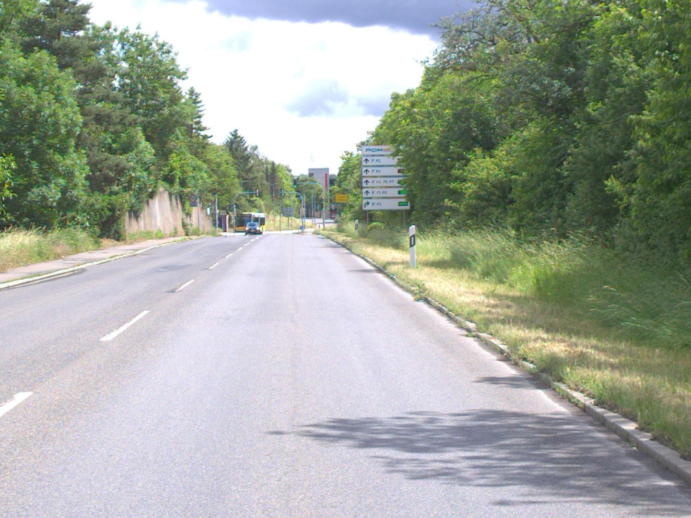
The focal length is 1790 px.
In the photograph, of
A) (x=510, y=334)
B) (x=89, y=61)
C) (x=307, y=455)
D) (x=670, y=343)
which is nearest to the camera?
(x=307, y=455)

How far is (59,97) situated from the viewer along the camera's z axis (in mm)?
63029

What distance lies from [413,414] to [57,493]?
428 centimetres

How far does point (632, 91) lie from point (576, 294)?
980cm

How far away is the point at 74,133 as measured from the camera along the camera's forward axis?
6387 cm

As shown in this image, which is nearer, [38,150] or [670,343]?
[670,343]

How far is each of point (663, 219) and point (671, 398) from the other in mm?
18723

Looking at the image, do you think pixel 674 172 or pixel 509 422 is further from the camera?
pixel 674 172

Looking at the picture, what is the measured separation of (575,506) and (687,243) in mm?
20915

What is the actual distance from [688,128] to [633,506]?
1853 centimetres

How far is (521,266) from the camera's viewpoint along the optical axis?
35.8m

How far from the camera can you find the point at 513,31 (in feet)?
248

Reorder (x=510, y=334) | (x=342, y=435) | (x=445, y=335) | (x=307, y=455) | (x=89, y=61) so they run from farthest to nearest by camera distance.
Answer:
(x=89, y=61), (x=445, y=335), (x=510, y=334), (x=342, y=435), (x=307, y=455)

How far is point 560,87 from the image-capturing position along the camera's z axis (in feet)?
142

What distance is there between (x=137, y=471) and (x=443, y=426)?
3.08 metres

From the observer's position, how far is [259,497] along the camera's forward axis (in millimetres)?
9491

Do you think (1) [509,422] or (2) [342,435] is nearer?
(2) [342,435]

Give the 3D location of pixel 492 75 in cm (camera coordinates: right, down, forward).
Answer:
(540, -670, 6592)

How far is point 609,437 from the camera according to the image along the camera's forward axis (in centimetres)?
1214

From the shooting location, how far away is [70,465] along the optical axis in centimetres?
1070

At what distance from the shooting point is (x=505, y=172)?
5817cm

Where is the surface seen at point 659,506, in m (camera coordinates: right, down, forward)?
(1.64, 1.28, 9.36)

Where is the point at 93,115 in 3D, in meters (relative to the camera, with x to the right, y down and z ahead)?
(-9.08, -5.14, 64.24)
